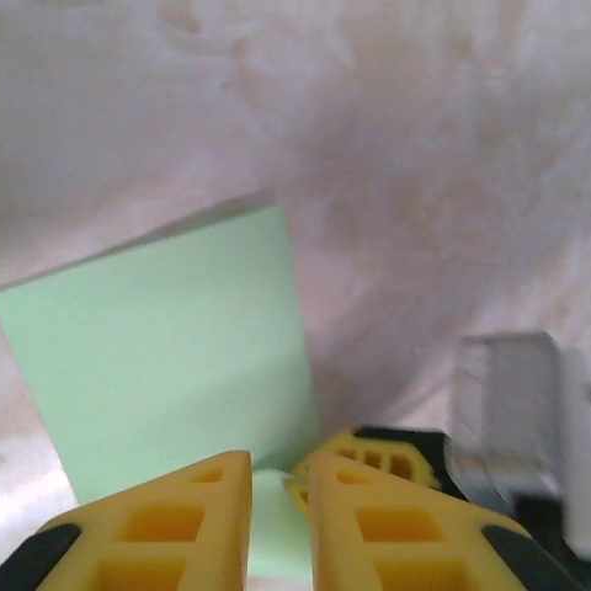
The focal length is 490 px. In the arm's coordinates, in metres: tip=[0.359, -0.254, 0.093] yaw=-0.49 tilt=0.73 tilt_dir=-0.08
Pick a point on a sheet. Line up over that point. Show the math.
Sheet: at (155, 357)
Where the gripper would land: (120, 370)
Offset right in the image ≈ 0.012 m
Offset up in the image ≈ 0.002 m
Image right, in the arm's axes = (cos(yaw), sin(yaw)) = (cos(-0.49), sin(-0.49)) = (0.882, -0.471)
Image up, in the arm's axes = (-sin(yaw), cos(yaw)) = (0.471, 0.882)
Move = offset right × image right + offset up × image up = 0.012 × (0.882, -0.471) + 0.002 × (0.471, 0.882) = (0.012, -0.004) m
Target = tip + move = (0.359, -0.254) + (0.012, -0.004) = (0.371, -0.258) m
Distance to move = √(0.012² + (-0.004)²) = 0.013 m
Lined up before moving (within 0.02 m)? 0.013 < 0.02, so yes
